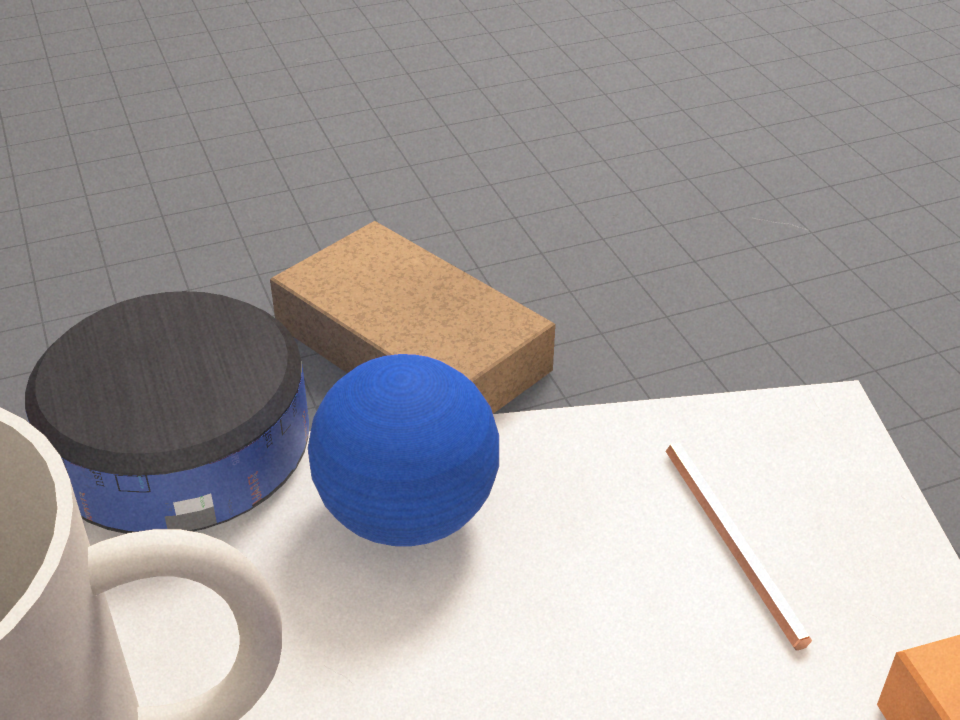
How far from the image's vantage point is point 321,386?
0.429 metres

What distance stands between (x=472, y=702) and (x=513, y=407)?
0.119m

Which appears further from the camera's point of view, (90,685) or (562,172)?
(562,172)

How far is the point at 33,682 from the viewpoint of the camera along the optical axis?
0.232 m

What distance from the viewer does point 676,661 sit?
0.341 meters

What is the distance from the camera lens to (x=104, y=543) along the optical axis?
0.837 feet

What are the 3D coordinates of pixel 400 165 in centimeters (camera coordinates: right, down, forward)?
(-3.5, -8.6, 54.0)

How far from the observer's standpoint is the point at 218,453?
1.172 ft

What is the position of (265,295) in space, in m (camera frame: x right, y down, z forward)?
(-0.082, -0.025, 0.468)

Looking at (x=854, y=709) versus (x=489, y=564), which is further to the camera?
(x=489, y=564)

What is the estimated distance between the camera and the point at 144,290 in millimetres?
470

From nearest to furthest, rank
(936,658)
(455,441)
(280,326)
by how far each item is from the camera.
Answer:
(936,658) → (455,441) → (280,326)

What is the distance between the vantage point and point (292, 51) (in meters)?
0.623

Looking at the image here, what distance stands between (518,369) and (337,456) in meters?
0.094

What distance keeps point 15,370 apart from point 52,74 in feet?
0.742

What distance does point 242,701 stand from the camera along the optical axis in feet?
0.952

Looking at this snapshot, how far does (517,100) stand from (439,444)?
28.9cm
